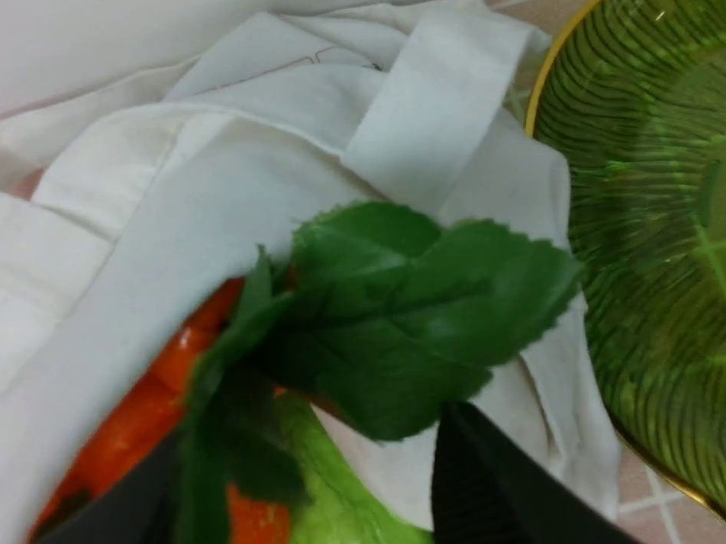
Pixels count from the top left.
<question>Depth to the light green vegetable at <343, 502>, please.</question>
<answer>In this image, the depth of the light green vegetable at <343, 502> is roughly 188 millimeters.</answer>
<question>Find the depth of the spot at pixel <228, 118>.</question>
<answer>The camera sees the spot at pixel <228, 118> at a depth of 171 millimeters.</answer>
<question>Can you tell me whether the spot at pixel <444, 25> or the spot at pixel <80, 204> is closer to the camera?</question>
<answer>Between the spot at pixel <444, 25> and the spot at pixel <80, 204>, the lens is nearest to the spot at pixel <444, 25>.</answer>
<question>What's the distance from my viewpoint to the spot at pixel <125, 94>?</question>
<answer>Relative to the camera, the spot at pixel <125, 94> sits at a depth of 260 millimeters.</answer>
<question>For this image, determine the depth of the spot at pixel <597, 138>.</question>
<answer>From the viewpoint of this photo, the spot at pixel <597, 138> is 263 millimeters away.</answer>
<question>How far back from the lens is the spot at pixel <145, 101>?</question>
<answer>From where the picture was taken, the spot at pixel <145, 101> is about 262 millimeters away.</answer>
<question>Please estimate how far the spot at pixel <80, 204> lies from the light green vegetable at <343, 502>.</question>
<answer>The Euclidean distance from the spot at pixel <80, 204> to the light green vegetable at <343, 502> measures 117 millimeters.</answer>
